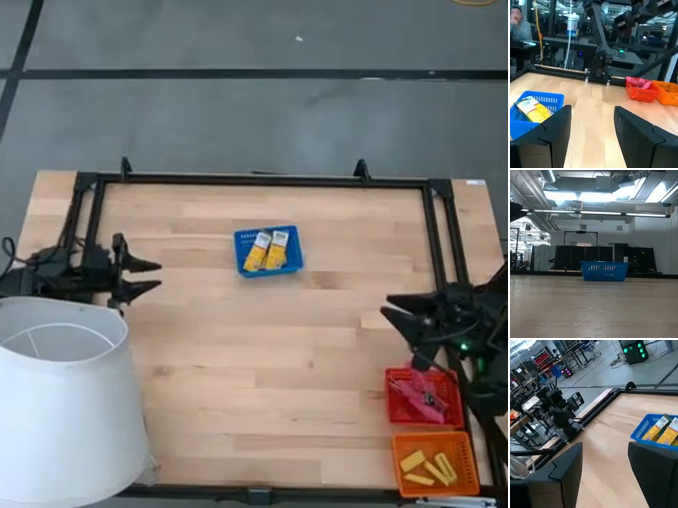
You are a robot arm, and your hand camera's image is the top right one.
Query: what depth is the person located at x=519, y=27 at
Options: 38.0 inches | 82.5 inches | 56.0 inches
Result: 82.5 inches
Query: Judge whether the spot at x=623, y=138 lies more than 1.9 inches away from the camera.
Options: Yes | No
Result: Yes
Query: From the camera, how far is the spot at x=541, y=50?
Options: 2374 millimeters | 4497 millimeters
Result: 2374 millimeters
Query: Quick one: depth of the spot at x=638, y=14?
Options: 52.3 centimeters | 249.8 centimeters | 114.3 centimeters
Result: 52.3 centimeters
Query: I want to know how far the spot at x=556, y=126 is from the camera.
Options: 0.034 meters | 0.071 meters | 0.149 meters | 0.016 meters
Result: 0.071 meters
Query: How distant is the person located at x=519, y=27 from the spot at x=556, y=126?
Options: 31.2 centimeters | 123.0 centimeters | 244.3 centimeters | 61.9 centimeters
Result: 244.3 centimeters
